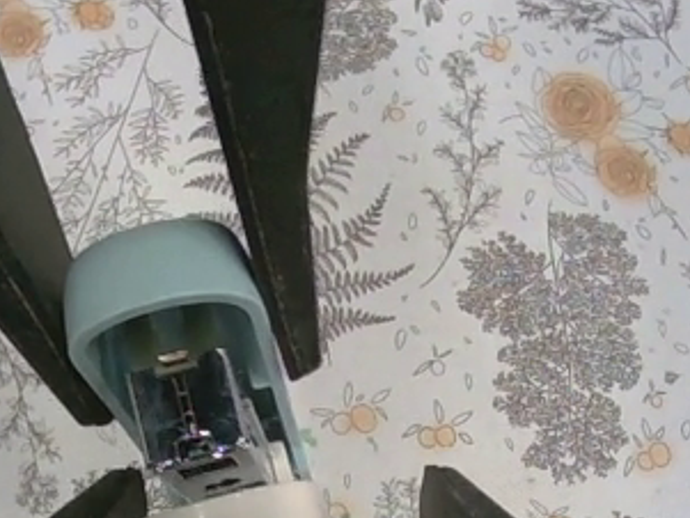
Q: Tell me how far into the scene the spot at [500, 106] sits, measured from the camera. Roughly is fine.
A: ~47 cm
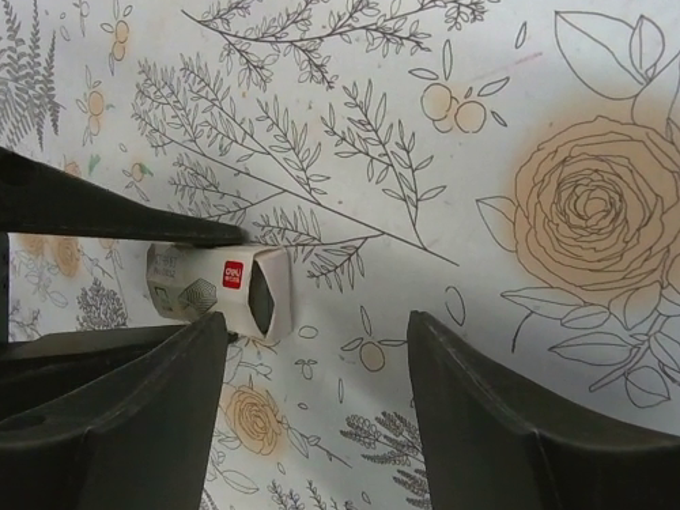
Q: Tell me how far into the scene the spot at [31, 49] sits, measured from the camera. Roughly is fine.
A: ~27 cm
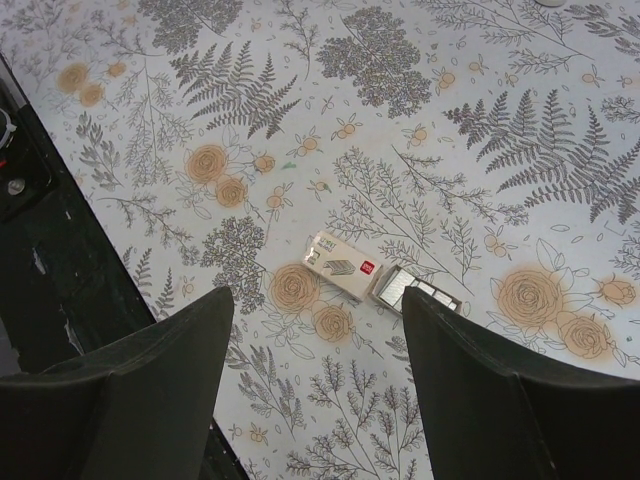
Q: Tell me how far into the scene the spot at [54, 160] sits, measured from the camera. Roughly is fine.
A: ~41 cm
